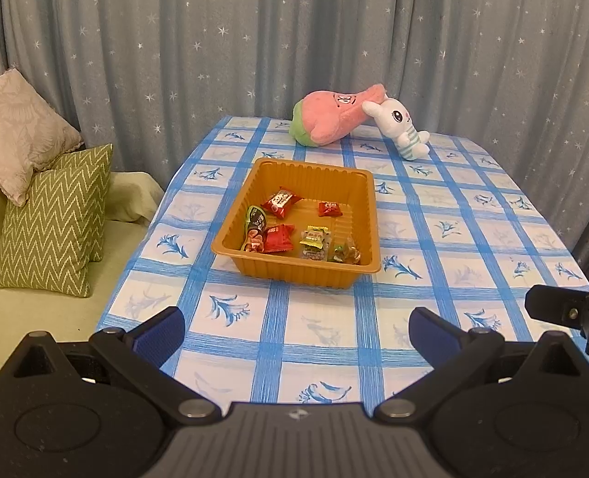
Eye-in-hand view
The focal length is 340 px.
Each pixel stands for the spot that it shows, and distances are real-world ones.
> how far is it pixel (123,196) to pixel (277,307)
about 33.8 inches
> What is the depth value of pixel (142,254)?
about 19.6 inches
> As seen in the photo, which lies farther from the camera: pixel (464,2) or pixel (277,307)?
pixel (464,2)
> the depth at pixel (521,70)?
about 32.9 inches
